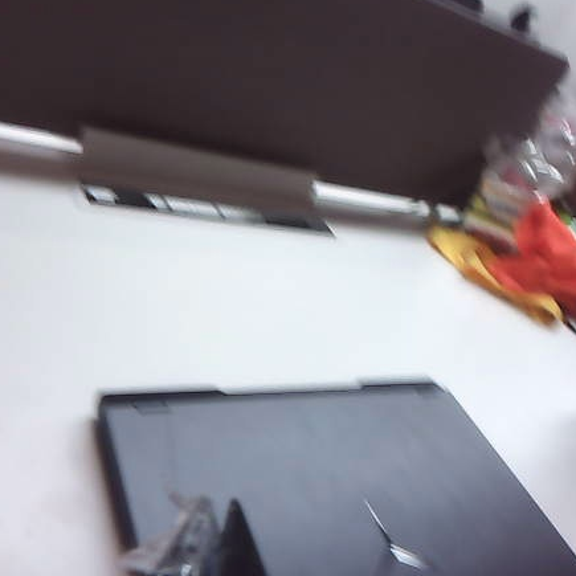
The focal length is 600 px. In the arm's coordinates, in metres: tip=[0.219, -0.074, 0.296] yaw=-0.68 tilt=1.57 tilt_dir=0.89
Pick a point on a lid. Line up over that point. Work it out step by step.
Lid: at (371, 477)
Going straight down, the gripper lands: below the image
Error right in the image ≈ 0.176 m
Error up in the image ≈ 0.288 m
Image right, in the arm's axes = (cos(yaw), sin(yaw)) = (cos(-0.68), sin(-0.68)) = (0.778, -0.629)
Image up, in the arm's axes = (-sin(yaw), cos(yaw)) = (0.629, 0.778)
Move = error right * image right + error up * image up = 0.176 * (0.778, -0.629) + 0.288 * (0.629, 0.778) = (0.318, 0.113) m
New position = tip + move = (0.219, -0.074) + (0.318, 0.113) = (0.537, 0.039) m
Length of the move = sqrt(0.318^2 + 0.113^2) = 0.337 m
Already lined up (within 0.02 m)? 0.337 >= 0.02, so no
